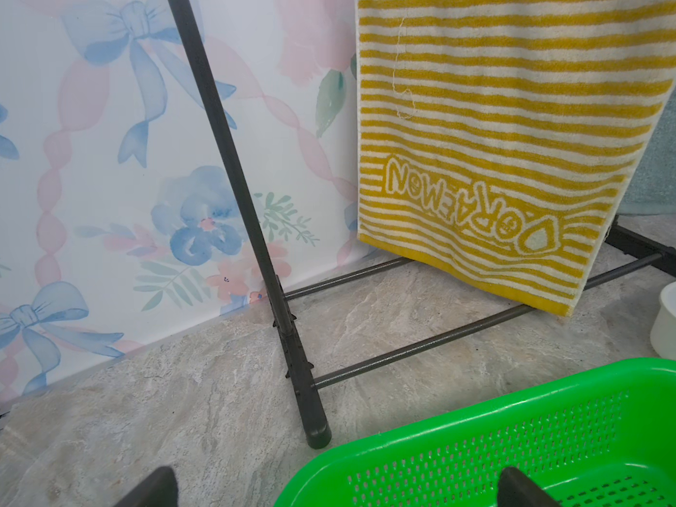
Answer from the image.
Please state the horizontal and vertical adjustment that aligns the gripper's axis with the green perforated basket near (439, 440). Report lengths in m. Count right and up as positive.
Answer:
(+0.073, -0.118)
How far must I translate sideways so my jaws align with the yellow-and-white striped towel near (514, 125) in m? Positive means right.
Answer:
+0.183
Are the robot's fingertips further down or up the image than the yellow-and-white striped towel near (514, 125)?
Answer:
down
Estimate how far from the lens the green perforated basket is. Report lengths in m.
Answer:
0.249
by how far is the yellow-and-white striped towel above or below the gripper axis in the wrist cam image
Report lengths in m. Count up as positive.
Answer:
+0.083
